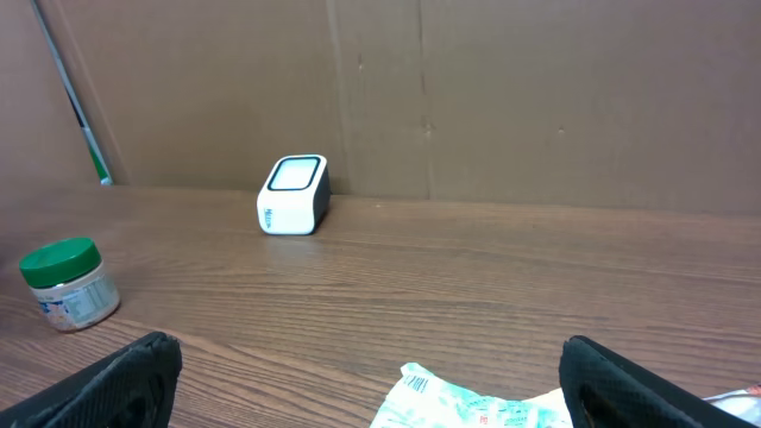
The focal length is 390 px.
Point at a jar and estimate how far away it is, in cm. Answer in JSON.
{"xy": [64, 274], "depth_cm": 39.4}
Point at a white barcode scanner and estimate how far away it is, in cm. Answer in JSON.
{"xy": [294, 195], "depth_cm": 56.2}
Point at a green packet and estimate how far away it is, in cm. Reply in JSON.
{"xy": [426, 403], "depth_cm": 26.9}
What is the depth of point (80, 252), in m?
0.406
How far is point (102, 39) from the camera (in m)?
0.778
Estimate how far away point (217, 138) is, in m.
0.778
